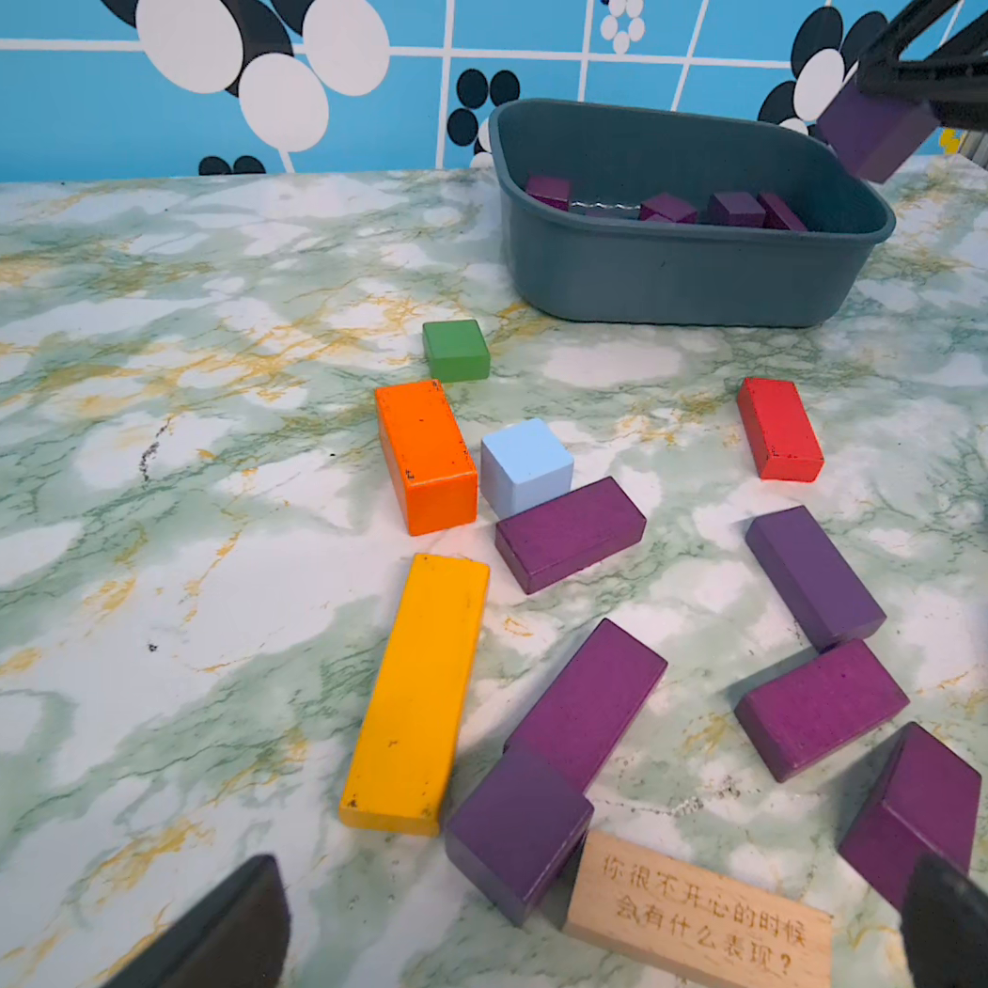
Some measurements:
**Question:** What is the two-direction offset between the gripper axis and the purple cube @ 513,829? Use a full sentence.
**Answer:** The gripper should go 1.9 cm to the left and 6.3 cm down.

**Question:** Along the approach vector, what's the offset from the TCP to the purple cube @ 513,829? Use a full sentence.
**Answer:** The approach depth from the fingertips to the purple cube @ 513,829 is about 6.0 cm.

